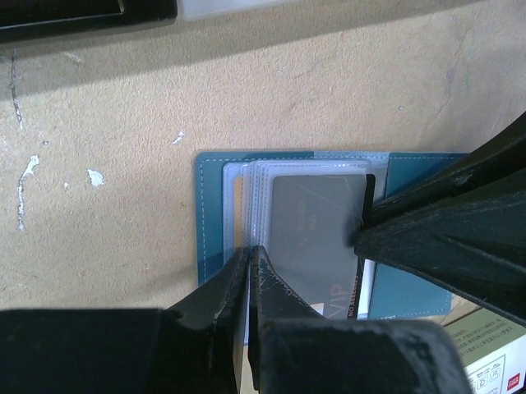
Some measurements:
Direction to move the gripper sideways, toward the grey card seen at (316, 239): right.
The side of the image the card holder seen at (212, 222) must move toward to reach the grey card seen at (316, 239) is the right.
